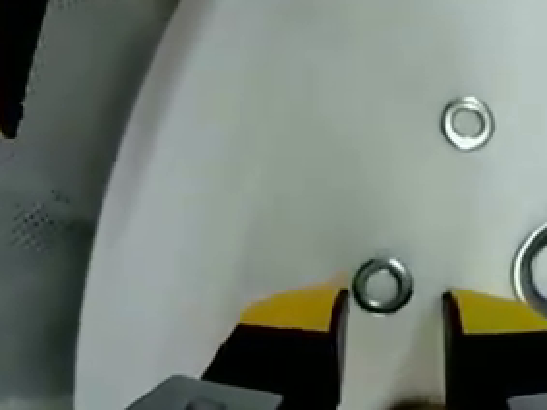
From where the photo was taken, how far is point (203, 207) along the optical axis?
151 mm

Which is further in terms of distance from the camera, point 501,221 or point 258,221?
point 258,221

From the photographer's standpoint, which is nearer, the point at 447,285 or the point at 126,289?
the point at 447,285

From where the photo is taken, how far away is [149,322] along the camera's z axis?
15.1 cm

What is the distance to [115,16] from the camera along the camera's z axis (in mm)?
172

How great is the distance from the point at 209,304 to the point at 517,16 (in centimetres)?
16.1

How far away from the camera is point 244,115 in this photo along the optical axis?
15.1 cm

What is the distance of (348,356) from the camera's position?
130mm

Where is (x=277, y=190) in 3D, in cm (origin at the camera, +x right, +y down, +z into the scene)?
(0.1, -0.5, 14.4)

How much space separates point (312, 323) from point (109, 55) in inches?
6.09

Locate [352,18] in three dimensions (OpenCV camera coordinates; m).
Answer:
(0.029, -0.072, 0.145)

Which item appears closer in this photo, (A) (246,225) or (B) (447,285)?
(B) (447,285)

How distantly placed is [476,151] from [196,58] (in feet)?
0.379

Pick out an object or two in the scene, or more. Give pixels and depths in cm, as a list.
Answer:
- small washer [383,283]: 13.0 cm

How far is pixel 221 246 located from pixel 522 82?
125 mm

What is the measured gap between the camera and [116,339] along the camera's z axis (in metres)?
0.155

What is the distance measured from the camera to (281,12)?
6.05 inches

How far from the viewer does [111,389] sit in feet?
0.503
